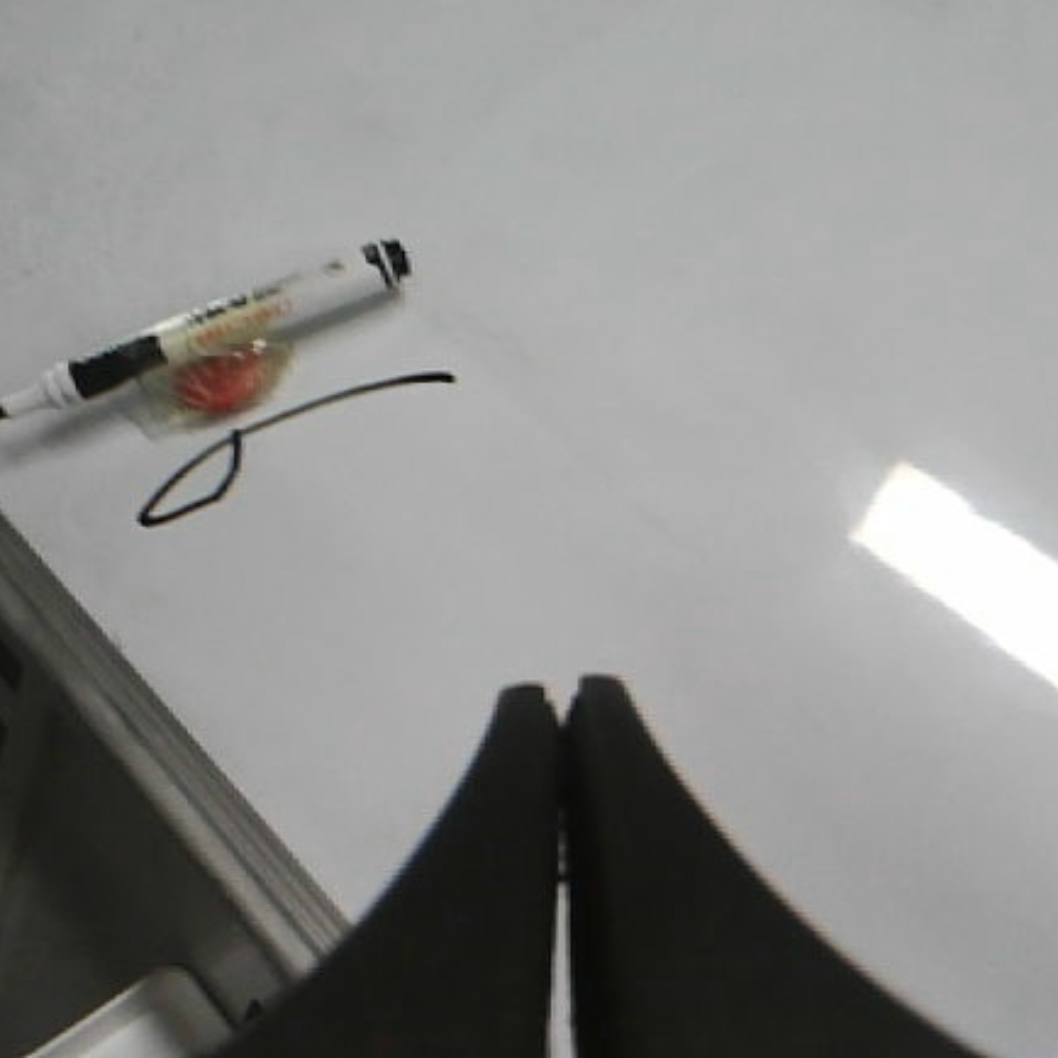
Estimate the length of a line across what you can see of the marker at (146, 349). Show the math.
True size ≈ 13.7 cm
Opposite edges: (1, 401), (406, 258)
Apparent size = √((406 - 1)² + (401 - 258)²) = 430 px
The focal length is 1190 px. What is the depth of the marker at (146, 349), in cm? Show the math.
Distance = focal length × true size / apparent size = 1190 × 13.7 / 430 = 37.9 cm
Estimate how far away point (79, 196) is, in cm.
43.2
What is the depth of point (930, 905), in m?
0.30
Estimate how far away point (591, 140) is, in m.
0.41
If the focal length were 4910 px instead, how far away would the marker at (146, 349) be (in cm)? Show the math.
Distance = focal length × true size / apparent size = 4910 × 13.7 / 430 = 156.4 cm
